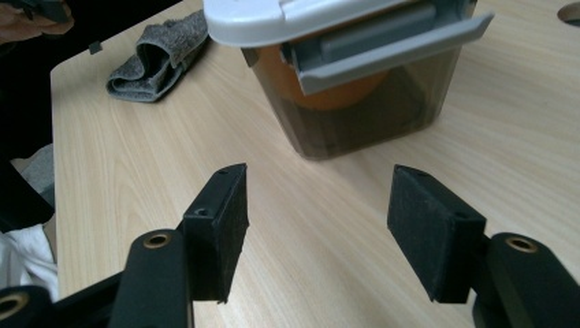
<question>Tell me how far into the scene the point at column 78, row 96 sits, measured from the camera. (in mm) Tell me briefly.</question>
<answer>Approximately 432 mm.</answer>
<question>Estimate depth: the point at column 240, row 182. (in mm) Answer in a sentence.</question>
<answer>Its depth is about 92 mm.</answer>
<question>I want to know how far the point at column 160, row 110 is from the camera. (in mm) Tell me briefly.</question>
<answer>Approximately 356 mm.</answer>
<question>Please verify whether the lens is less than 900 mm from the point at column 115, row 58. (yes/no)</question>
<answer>Yes</answer>
